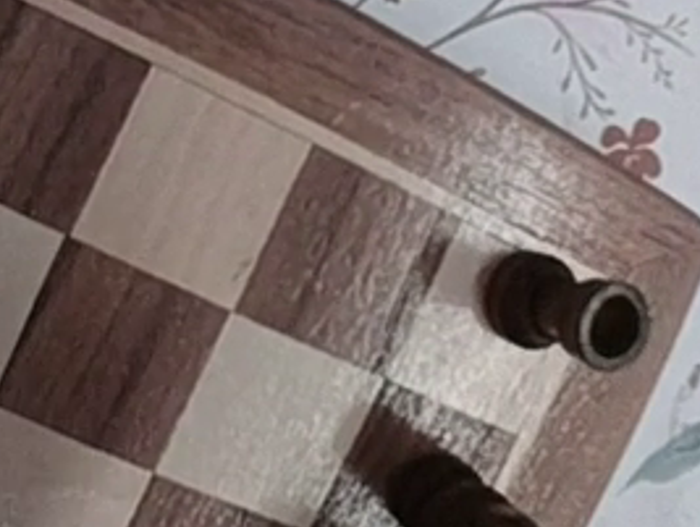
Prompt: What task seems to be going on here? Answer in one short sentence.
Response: It looks like chess pieces are being set up or moved on a board, though no move is visible.

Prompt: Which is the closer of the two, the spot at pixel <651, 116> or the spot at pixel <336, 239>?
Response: the spot at pixel <336, 239>

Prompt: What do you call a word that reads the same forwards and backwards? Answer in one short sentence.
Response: It is called a palindrome.

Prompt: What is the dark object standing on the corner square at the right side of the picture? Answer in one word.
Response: Rook

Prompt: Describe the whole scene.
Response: A corner of a wooden chessboard with light and dark brown squares is seen from above at an angle. A dark rook stands on the light corner square, and another dark piece is partly cut off at the bottom edge. The board rests on a pale surface with a floral pattern of branches, leaves and a reddish flower.

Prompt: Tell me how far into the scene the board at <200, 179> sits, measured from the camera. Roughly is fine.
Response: 14 cm

